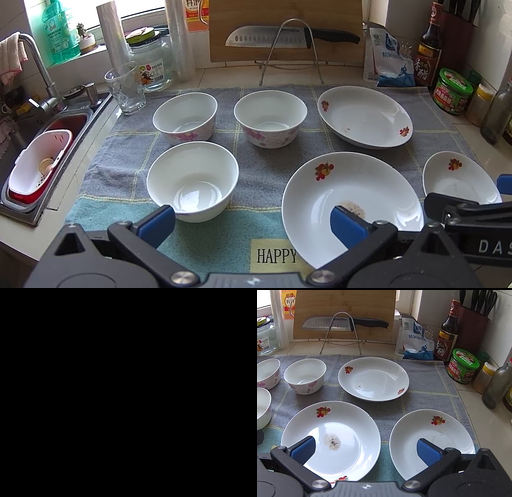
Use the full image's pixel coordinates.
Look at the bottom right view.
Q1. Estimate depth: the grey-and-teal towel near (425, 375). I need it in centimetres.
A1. 48.5

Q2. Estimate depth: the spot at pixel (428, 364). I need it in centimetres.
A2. 53.1

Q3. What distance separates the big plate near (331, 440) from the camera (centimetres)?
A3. 28.0

